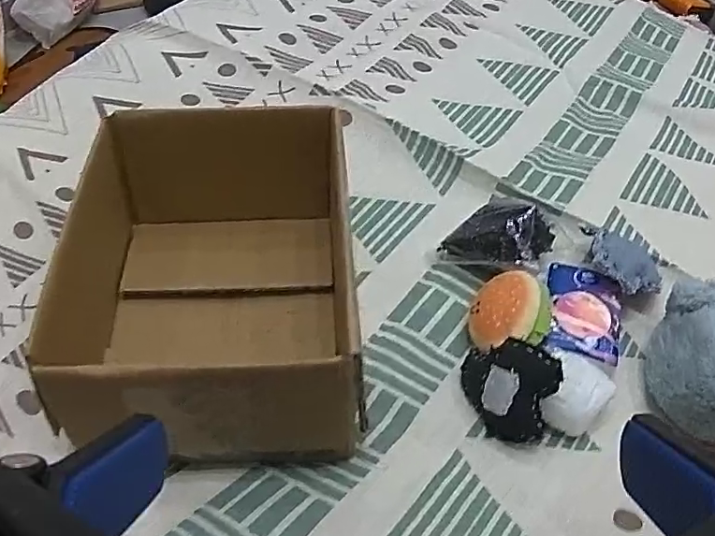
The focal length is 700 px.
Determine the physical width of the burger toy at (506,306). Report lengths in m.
around 0.048 metres
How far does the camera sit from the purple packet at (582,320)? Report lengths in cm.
around 41.6 centimetres
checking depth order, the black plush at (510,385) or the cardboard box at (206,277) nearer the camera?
the black plush
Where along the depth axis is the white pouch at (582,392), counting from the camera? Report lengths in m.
around 0.374 metres
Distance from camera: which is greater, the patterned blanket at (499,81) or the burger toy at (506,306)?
the patterned blanket
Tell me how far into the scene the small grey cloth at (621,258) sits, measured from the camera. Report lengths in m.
around 0.433 metres
